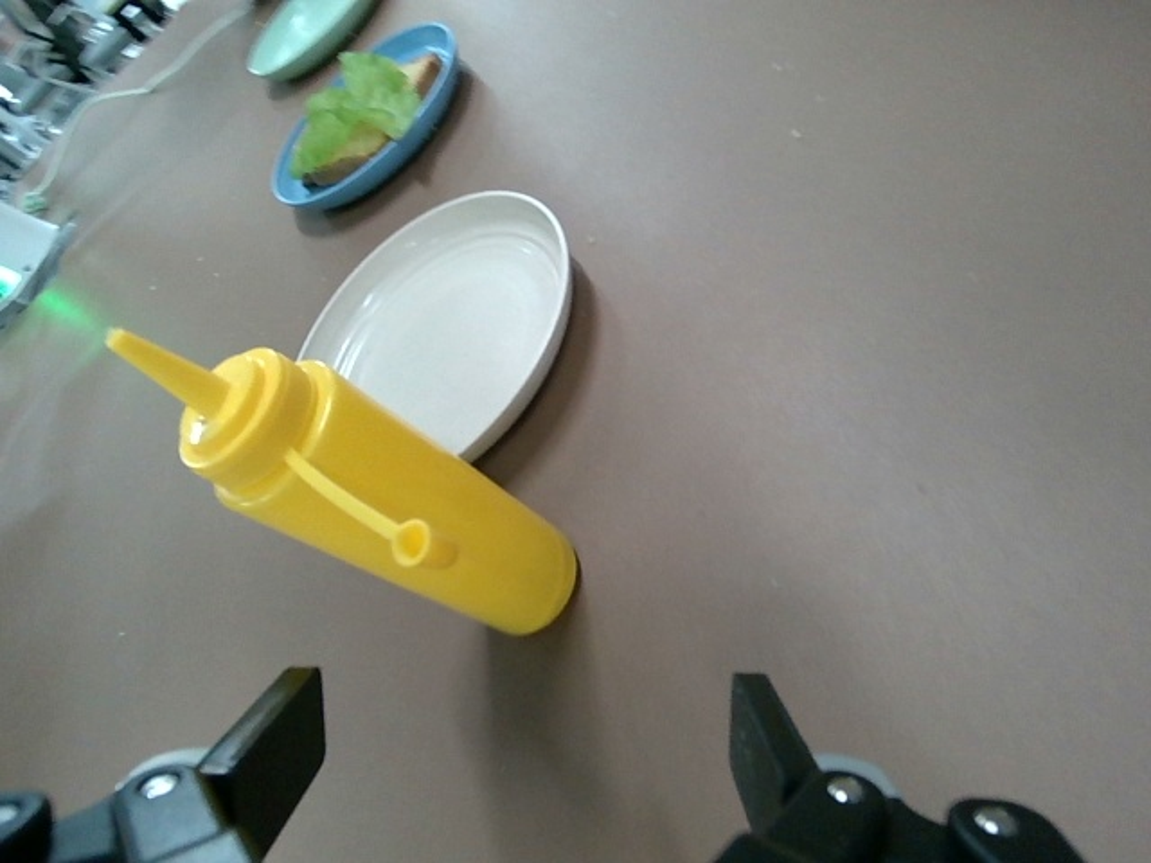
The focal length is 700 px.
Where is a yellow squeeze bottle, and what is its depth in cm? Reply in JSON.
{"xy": [297, 450], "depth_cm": 17.7}
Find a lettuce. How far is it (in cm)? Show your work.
Pixel: (353, 117)
Edge pixels: (319, 168), (394, 63)
Size in pixels = sqrt((394 - 319)**2 + (168 - 63)**2) = 129 px
Real size ~ 10.4 cm
Depth = focal length * real size / size in pixels = 700 * 10.4 / 129 = 56.4 cm
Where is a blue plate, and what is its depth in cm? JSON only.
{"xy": [421, 40], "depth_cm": 59.9}
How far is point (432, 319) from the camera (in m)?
0.415
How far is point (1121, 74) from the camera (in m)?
0.265
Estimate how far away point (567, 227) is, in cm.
39.9
